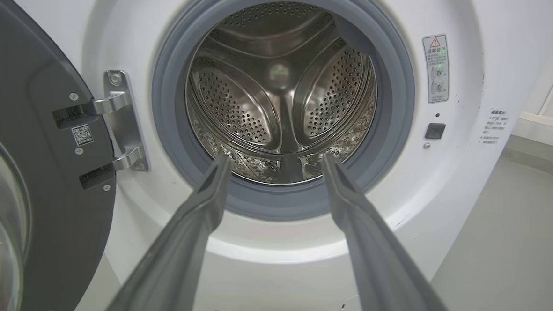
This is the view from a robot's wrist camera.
[request] In this picture, how far from the camera is point (427, 182)? Give it in mm.
[reply] 338
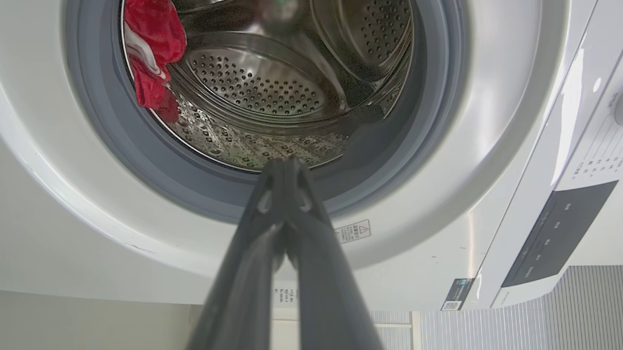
[request] In this picture, how far from the camera is point (178, 227)? Give it in mm.
[reply] 401
